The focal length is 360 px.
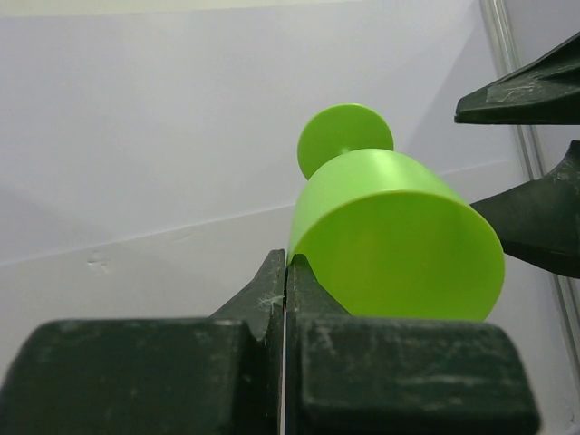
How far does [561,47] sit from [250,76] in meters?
0.506

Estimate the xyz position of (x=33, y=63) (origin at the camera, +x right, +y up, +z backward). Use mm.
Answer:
(-367, 222, -503)

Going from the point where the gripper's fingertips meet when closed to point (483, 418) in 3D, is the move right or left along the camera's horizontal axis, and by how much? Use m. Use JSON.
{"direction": "right", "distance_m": 0.018}

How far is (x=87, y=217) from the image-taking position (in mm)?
506

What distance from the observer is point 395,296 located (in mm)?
164

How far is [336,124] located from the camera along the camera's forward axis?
0.865 feet

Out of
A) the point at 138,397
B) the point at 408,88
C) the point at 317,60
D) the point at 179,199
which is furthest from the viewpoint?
the point at 408,88

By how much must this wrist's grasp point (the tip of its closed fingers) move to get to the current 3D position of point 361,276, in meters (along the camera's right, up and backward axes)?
(0.034, -0.009, -0.012)

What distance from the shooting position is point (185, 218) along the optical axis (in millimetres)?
546

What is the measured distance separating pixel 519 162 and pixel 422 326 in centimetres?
86.4

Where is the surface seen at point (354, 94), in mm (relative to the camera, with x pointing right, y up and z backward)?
(118, 227, -648)

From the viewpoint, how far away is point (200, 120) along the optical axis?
56.5 cm

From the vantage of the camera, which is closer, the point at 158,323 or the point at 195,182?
the point at 158,323

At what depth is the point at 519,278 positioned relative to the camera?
0.719 metres

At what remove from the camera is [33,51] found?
1.654ft

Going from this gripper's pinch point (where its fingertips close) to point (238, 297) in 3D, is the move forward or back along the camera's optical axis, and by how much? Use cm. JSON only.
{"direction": "back", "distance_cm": 5.4}

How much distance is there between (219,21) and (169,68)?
120 millimetres

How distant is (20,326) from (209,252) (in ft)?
0.869

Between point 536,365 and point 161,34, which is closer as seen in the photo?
point 161,34

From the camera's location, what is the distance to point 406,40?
0.689 m

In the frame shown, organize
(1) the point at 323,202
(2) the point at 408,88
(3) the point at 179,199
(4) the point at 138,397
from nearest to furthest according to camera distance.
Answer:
(4) the point at 138,397, (1) the point at 323,202, (3) the point at 179,199, (2) the point at 408,88

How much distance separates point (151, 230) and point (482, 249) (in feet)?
1.583

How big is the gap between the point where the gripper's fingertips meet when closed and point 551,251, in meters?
0.148

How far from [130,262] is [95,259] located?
0.155 ft

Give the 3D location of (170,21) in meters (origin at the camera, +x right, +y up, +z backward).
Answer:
(-0.191, 0.317, -0.563)

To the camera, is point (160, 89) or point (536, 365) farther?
point (536, 365)

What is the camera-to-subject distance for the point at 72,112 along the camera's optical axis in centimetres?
51.2
